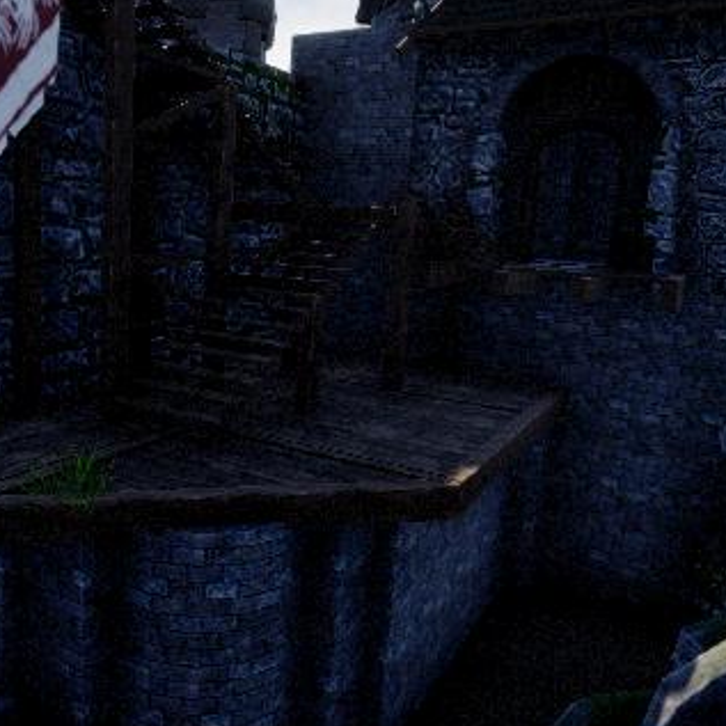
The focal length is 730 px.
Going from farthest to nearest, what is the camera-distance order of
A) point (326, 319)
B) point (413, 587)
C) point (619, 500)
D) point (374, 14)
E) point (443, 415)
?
point (374, 14)
point (326, 319)
point (619, 500)
point (443, 415)
point (413, 587)

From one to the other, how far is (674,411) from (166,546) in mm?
10180

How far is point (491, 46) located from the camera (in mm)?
14631

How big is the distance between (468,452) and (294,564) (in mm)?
2968

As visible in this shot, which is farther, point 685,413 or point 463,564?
point 685,413

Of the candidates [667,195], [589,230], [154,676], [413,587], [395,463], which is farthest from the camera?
[589,230]

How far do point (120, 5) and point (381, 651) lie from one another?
27.9 ft

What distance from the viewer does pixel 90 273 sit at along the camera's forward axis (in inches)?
429

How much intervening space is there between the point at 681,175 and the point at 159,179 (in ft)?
29.8

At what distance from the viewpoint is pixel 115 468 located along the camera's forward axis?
8.04 metres

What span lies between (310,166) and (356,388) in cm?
589

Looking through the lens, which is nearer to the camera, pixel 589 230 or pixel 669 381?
pixel 669 381

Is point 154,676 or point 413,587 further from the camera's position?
point 413,587

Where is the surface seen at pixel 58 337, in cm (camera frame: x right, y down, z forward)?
(-462, -38, 1049)

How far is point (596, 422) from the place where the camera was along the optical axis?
14.7 meters

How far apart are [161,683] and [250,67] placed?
11211 mm

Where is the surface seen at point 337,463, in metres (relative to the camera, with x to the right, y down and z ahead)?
(-0.37, 1.22, 8.98)

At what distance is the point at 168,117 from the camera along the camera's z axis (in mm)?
9480

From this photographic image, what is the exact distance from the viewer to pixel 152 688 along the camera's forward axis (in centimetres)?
762

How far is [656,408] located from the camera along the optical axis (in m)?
14.3

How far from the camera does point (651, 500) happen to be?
14.5 m

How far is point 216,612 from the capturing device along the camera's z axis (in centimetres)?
753

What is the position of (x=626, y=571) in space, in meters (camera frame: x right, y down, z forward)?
(4.85, 3.94, 14.85)
